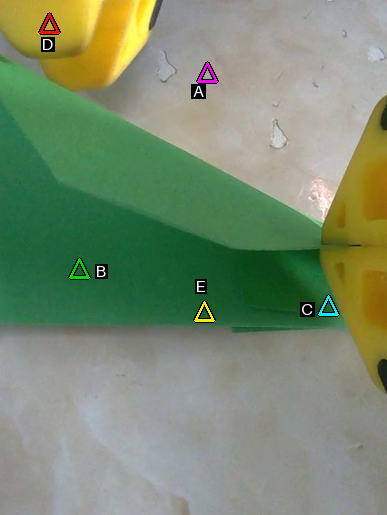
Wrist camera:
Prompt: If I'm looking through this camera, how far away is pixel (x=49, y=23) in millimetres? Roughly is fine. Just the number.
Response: 69

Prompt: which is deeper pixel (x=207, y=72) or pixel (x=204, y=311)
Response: pixel (x=207, y=72)

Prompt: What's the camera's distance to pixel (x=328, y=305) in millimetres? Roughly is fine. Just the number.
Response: 93

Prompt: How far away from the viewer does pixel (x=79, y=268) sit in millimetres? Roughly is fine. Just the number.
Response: 101

